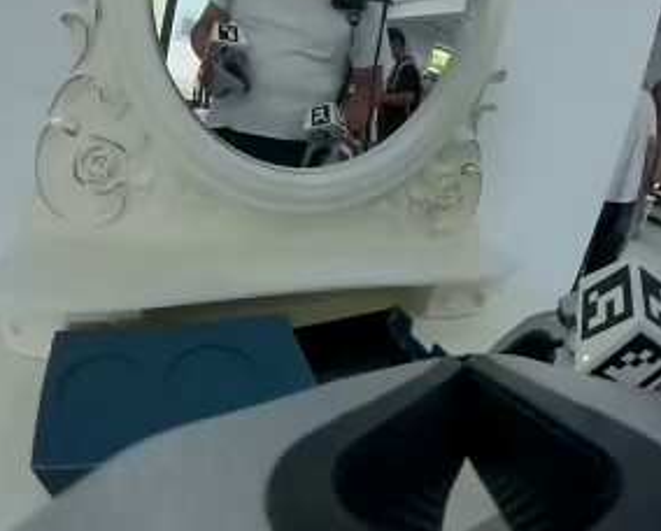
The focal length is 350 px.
Prompt: Pixel (489, 210) is how far from the camera? Tell me briefly.
Response: Roughly 0.648 metres from the viewpoint.

Prompt: How much distance lies between pixel (515, 329) and the box at (175, 394), point to point? Answer in a sentence.
Response: I'd say 0.324 metres.

Prompt: Estimate how far from the lens the box at (175, 394) is. Tell me briefly.
Response: About 0.316 metres.

Prompt: Estimate the distance from the camera to pixel (143, 173). Answer in a sentence.
Response: The depth is 0.435 metres.

